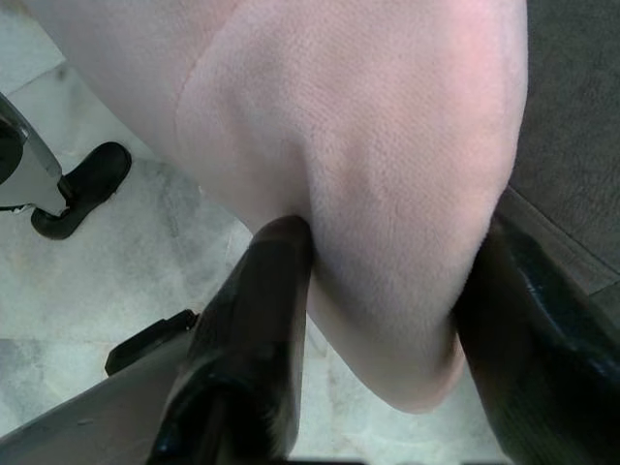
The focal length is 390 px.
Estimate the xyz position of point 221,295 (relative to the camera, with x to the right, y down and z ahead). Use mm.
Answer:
(-14, 12, 62)

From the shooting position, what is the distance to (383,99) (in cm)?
6.5

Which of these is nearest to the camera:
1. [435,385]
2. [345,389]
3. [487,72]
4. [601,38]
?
[487,72]

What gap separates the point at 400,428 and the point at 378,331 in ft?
2.125

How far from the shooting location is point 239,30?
0.076 m

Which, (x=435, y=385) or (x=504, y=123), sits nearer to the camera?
(x=504, y=123)

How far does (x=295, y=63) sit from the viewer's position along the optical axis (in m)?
0.070

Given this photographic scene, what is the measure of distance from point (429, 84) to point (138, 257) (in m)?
0.659

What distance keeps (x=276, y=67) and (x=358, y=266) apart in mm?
40

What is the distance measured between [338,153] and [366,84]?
0.012 m

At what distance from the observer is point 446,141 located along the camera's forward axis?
0.062 meters

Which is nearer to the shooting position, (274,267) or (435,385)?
(274,267)

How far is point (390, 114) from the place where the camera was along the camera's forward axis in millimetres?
64

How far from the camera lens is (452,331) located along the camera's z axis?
0.245 feet

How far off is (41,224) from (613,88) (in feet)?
2.391

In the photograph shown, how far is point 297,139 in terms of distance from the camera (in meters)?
0.072

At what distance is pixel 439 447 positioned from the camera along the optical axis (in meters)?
0.629

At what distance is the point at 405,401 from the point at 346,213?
5.7cm

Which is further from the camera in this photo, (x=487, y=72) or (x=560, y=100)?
(x=560, y=100)

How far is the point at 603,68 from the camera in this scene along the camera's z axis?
0.834 ft

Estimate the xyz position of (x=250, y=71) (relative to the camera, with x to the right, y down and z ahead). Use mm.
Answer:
(-11, -30, 77)

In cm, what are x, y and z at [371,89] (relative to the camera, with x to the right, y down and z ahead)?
(1.1, -2.2, 6.5)

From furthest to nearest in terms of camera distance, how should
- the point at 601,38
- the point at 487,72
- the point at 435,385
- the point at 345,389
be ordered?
the point at 345,389
the point at 601,38
the point at 435,385
the point at 487,72
